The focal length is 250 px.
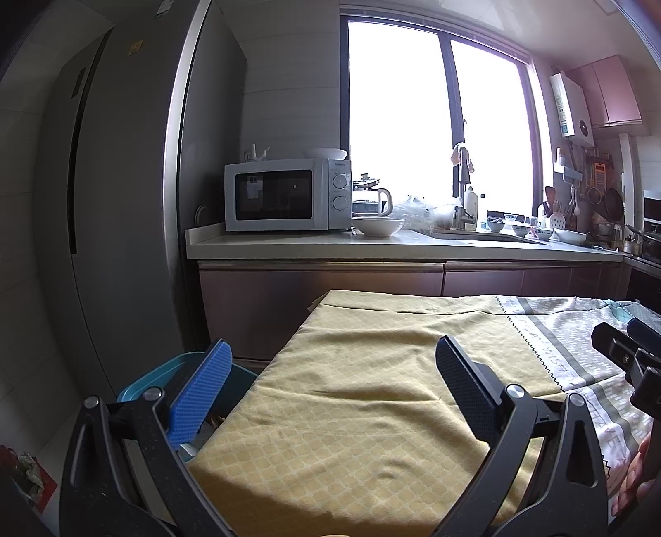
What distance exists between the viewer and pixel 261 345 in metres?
0.739

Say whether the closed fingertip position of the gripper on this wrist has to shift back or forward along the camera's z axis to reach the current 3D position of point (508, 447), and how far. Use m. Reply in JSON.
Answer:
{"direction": "back", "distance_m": 0.091}

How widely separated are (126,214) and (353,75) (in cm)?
135.4

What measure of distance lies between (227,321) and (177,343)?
0.176 meters

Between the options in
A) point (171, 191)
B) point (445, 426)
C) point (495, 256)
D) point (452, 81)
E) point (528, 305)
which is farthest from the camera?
point (452, 81)

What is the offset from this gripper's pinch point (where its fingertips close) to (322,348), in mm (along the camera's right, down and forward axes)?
(-13, 73, 195)

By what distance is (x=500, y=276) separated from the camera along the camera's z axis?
2.307 feet

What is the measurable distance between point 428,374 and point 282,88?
1.348m

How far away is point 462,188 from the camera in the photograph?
1146mm

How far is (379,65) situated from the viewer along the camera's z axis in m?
1.145

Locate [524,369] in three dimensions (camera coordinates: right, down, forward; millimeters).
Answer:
(251, 134, 243)

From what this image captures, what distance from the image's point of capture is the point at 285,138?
1112mm

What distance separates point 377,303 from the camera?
1.577ft

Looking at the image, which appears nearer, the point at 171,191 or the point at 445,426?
the point at 445,426

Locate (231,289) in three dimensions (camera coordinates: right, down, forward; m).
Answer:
(-0.291, 0.063, 0.694)

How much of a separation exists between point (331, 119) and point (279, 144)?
0.944ft

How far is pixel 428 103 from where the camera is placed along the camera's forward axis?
1.202 metres

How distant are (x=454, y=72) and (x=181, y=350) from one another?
198.6cm

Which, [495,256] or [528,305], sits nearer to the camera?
[528,305]

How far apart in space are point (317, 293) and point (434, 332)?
40.3 centimetres

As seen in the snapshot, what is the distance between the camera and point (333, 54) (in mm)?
1008

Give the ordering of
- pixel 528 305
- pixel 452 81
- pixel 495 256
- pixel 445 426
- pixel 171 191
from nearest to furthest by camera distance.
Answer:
pixel 445 426
pixel 528 305
pixel 171 191
pixel 495 256
pixel 452 81

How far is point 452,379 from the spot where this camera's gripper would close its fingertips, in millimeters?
66

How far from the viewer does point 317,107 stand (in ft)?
3.556

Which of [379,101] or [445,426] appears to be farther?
[379,101]

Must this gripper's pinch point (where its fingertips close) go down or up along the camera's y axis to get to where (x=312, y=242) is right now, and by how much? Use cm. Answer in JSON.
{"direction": "up", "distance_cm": 10.4}

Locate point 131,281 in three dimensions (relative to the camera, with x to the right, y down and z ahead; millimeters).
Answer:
(-599, 43, 584)
